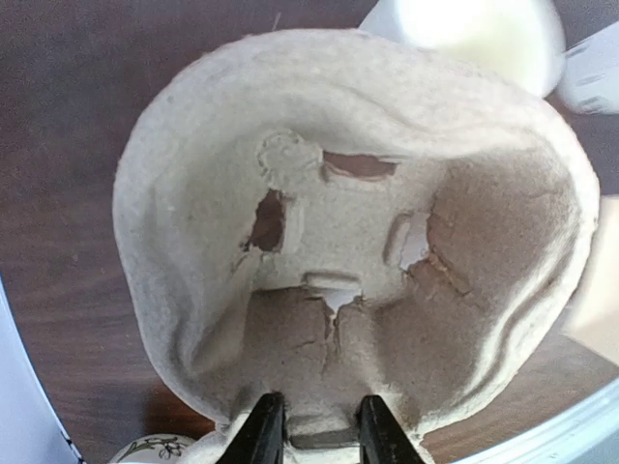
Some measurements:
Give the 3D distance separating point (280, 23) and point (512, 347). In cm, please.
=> 22.7 centimeters
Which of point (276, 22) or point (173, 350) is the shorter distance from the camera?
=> point (173, 350)
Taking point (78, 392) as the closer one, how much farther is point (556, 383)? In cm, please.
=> 5.6 centimeters
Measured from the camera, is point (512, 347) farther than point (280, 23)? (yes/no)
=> no
